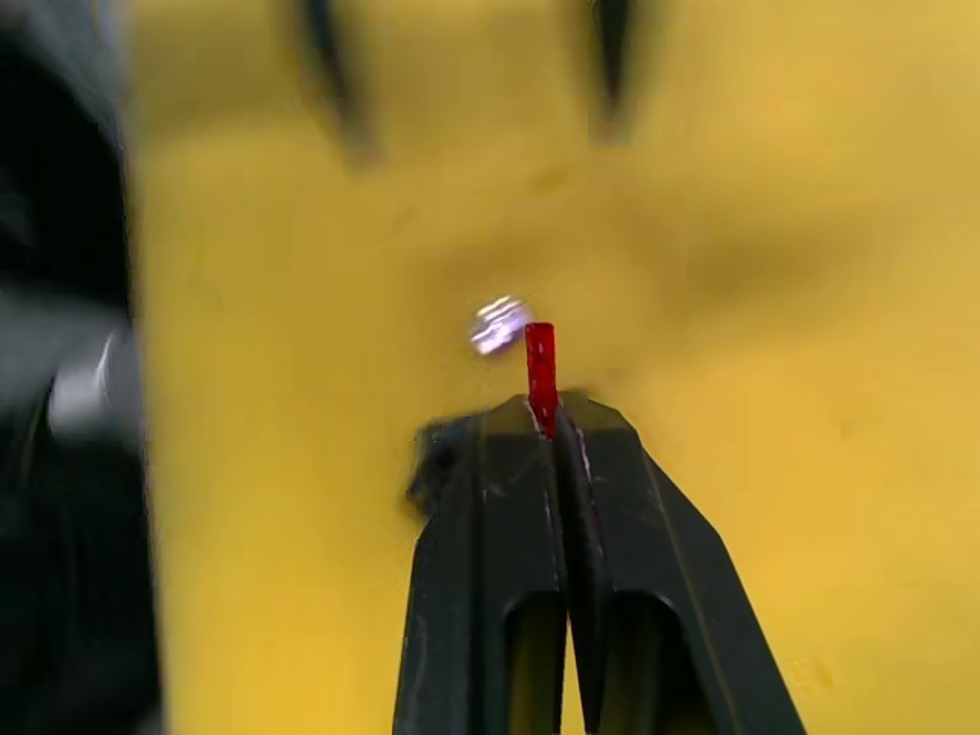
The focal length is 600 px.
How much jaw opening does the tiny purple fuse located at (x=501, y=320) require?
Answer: 0.019 m
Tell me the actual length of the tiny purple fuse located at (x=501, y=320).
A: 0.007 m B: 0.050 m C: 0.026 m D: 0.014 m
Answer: C
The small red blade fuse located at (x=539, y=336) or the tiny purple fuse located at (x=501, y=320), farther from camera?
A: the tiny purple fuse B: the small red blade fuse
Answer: A
